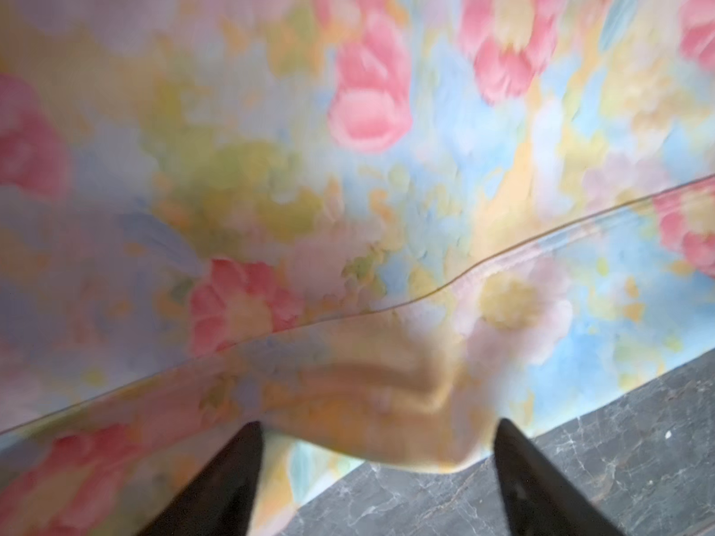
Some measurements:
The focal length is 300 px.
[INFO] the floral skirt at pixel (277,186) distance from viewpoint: 10.2 cm
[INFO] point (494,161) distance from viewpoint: 11.1 cm
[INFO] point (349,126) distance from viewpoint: 10.1 cm
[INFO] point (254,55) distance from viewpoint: 9.2 cm
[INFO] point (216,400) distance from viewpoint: 11.1 cm
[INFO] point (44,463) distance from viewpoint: 10.8 cm
